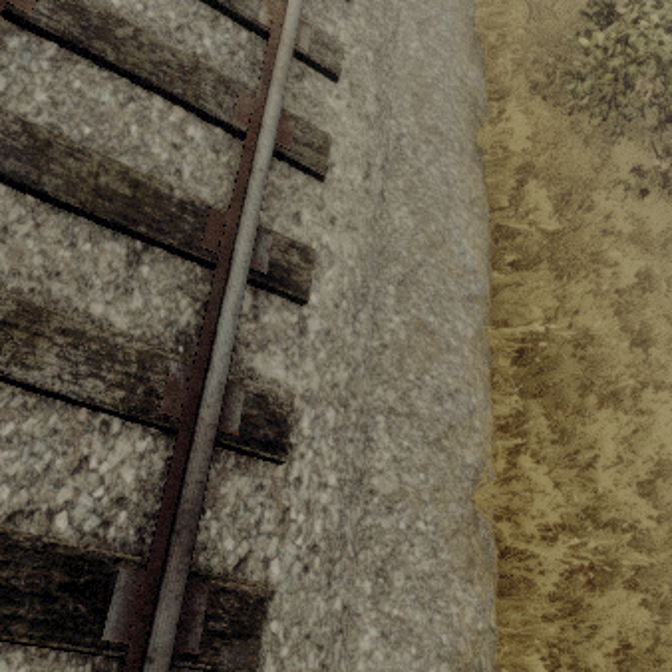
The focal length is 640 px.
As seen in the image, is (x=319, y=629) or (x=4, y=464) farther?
(x=319, y=629)

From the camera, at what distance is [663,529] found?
503 cm

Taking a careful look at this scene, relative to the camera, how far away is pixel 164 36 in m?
4.14

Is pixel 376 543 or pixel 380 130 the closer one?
pixel 376 543

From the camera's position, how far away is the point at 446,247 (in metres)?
4.91

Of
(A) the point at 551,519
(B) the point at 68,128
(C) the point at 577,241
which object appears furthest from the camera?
(C) the point at 577,241

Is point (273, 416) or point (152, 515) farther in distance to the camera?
point (273, 416)

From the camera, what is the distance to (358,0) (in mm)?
5474

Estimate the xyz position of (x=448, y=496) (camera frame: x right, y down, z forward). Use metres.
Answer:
(0.70, 1.01, 3.85)

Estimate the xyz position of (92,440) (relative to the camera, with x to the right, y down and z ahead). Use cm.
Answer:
(-107, 47, 278)

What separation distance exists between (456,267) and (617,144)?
4.16 metres

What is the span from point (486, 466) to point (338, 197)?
2.05m

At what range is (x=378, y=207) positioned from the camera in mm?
4650

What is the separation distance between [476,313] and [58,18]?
10.6 ft

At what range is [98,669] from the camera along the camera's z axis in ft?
7.80

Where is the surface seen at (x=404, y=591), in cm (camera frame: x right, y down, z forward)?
(38, 142, 338)

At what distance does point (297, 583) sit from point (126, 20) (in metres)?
3.33

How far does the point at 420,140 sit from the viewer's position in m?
5.34

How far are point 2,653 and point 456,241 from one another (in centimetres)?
399

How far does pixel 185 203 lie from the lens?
3559 millimetres

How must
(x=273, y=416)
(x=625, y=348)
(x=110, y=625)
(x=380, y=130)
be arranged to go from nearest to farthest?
(x=110, y=625) → (x=273, y=416) → (x=380, y=130) → (x=625, y=348)

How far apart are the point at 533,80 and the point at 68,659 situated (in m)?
7.58

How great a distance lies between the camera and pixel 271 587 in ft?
9.42
